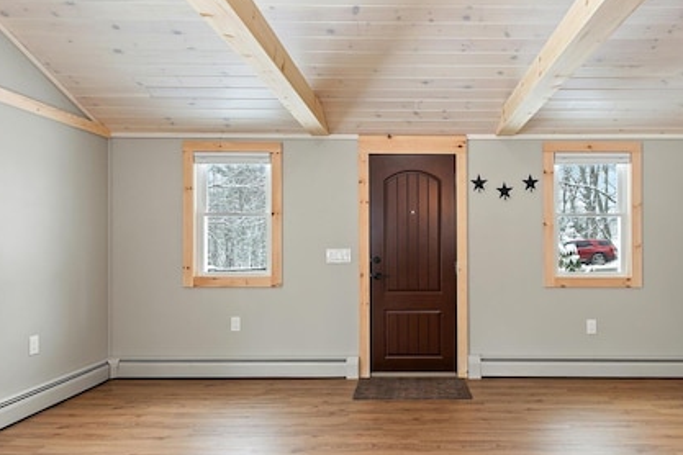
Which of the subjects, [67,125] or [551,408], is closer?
[551,408]

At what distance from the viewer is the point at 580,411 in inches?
149

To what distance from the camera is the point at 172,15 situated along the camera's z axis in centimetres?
357

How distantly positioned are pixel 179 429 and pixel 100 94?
2.61 meters

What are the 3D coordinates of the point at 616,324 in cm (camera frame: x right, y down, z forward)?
(243, 86, 475)

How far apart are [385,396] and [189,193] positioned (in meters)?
2.45

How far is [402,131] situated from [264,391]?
8.09 feet

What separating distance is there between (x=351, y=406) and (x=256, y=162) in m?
2.30

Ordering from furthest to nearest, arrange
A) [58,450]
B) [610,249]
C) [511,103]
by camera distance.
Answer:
1. [610,249]
2. [511,103]
3. [58,450]

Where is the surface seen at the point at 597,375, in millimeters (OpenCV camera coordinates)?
(2231, 1293, 4706)

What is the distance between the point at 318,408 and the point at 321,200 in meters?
1.82

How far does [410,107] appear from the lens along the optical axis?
15.0ft

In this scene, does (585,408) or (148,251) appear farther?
(148,251)

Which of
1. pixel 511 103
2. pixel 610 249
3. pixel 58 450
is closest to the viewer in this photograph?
pixel 58 450

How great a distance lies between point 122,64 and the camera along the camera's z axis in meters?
4.15

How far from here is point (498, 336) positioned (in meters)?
4.86

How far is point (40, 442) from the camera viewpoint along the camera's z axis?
355 cm

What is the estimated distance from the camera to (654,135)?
4722 millimetres

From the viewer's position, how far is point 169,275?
5.13 m

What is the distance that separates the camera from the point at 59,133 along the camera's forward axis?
14.8ft

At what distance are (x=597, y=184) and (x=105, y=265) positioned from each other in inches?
173

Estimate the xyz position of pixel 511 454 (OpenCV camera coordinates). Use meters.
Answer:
(0.95, 1.27, 3.05)

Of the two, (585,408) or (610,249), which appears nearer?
(585,408)
